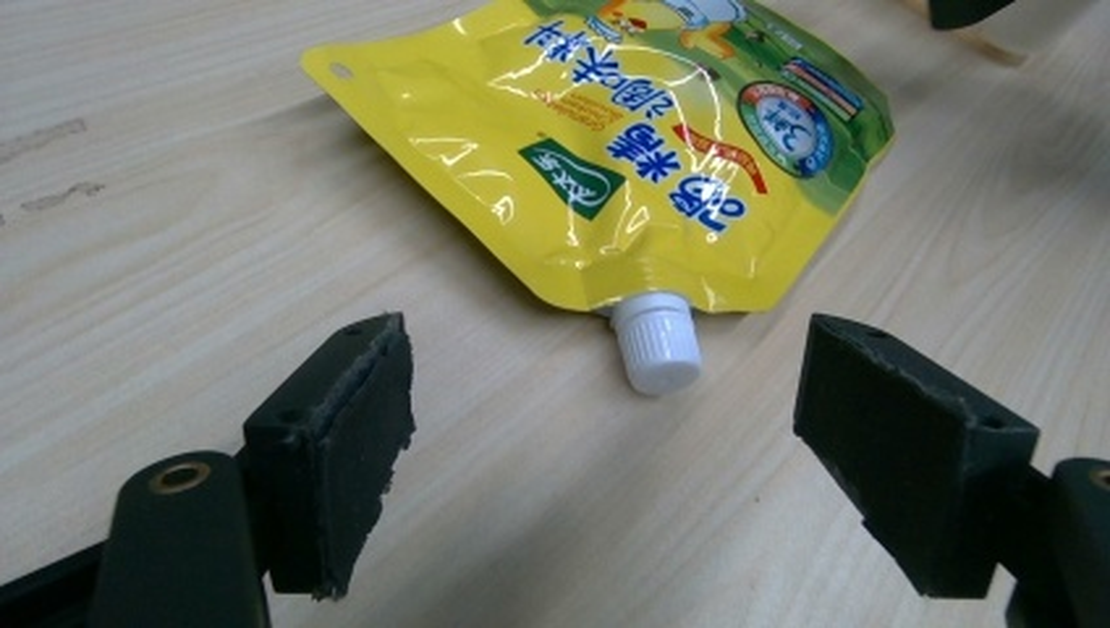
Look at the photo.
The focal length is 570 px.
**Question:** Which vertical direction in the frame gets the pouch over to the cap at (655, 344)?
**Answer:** down

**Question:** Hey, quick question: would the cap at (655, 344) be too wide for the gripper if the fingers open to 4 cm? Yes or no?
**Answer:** no

